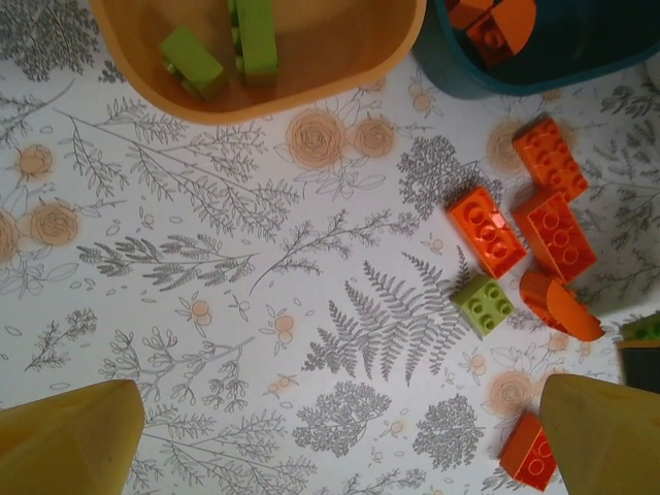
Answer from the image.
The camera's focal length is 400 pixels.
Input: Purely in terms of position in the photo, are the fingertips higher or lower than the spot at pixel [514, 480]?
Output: higher
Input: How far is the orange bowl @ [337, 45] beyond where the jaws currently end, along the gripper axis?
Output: 23 centimeters
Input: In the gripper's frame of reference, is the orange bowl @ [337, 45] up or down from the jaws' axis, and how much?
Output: up 8 centimeters
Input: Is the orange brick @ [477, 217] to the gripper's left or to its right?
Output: right
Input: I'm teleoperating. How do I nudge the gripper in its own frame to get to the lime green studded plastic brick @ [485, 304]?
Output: right 11 centimeters, down 9 centimeters, forward 17 centimeters
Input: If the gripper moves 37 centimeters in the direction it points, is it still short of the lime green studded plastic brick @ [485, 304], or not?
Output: no
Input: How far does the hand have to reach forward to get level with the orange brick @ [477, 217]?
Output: 20 centimeters
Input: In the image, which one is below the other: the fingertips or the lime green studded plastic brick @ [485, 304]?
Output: the fingertips
